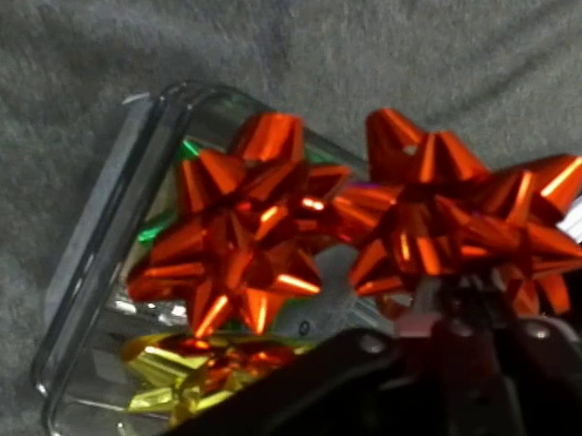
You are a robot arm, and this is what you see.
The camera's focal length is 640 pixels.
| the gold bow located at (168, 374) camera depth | 176 mm |
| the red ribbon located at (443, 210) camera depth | 145 mm |
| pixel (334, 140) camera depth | 299 mm |
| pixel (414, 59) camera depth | 307 mm |
